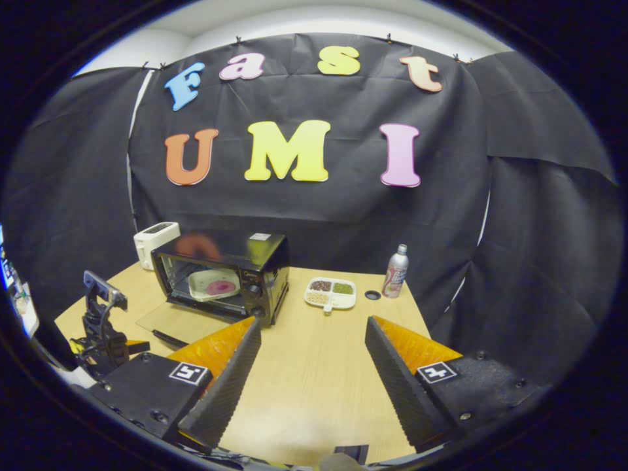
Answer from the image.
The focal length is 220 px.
In this photo, does the surface at column 256, row 310 lie less than 30 centimetres from the point the shot was taken from?
[A] Yes [B] No
B
How far does the surface at column 294, row 169 lie from the point of view of this shot?
[A] 78.6 centimetres [B] 177.2 centimetres [C] 118.0 centimetres
A
Could you estimate how far the surface at column 191, row 298 is from the camera?
[A] 49.6 centimetres [B] 25.2 centimetres
A
Please determine whether the surface at column 419, row 342 is closer to the camera than the surface at column 242, row 282.
[A] Yes [B] No
A
Tell me the distance between the camera and the surface at column 396, row 93.
[A] 62.8 centimetres [B] 125.2 centimetres
A
